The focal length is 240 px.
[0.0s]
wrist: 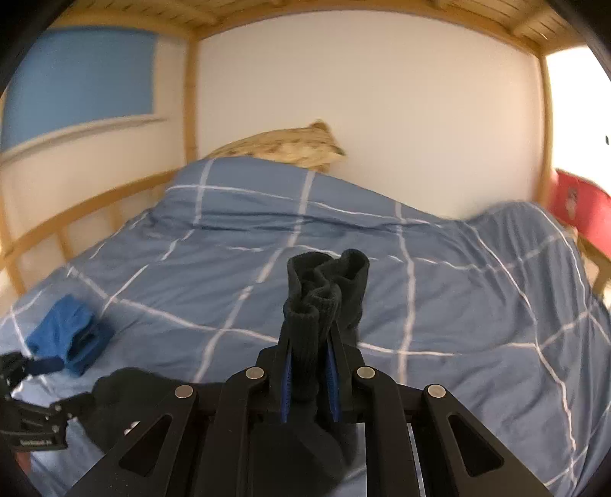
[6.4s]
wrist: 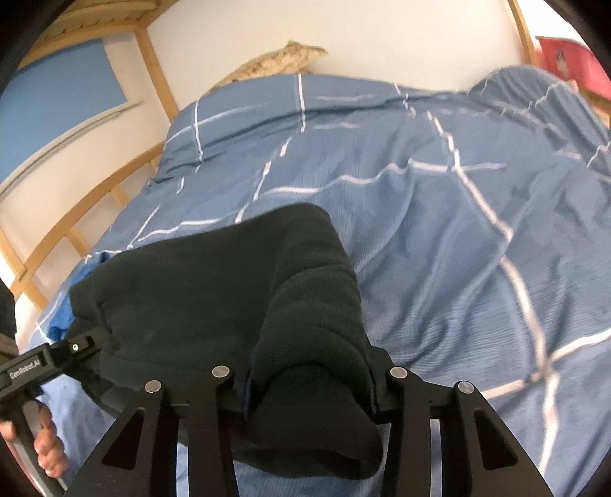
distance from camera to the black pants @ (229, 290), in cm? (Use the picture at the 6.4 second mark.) 14.9 cm.
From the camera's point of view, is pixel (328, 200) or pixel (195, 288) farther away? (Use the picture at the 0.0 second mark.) Pixel (328, 200).
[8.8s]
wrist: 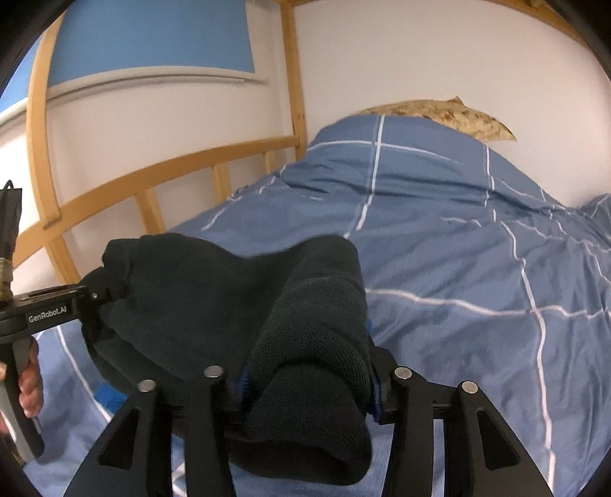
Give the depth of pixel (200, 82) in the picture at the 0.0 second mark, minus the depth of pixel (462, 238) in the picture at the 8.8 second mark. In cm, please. 57.9 cm.
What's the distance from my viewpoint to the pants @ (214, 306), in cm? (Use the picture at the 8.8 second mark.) 14.1 cm.
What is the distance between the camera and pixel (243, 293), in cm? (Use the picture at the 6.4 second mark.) 14.8 cm.
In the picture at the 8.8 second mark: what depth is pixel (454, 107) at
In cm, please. 52.7 cm.
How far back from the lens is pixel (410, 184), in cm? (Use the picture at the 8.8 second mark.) 54.2 cm.
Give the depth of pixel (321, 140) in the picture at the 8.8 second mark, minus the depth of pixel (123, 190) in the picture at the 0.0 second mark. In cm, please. -12.9 cm.
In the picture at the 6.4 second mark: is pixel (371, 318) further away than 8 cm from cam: Yes.
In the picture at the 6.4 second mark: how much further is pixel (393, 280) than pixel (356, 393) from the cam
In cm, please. 10.8 cm.
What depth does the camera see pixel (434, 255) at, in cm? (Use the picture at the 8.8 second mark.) 33.0 cm.
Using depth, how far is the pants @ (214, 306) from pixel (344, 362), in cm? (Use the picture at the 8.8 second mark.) 9.7 cm.
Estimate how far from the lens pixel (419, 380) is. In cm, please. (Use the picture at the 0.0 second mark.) 30.0 cm.
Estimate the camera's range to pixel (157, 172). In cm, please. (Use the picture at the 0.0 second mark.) 103.8 cm.
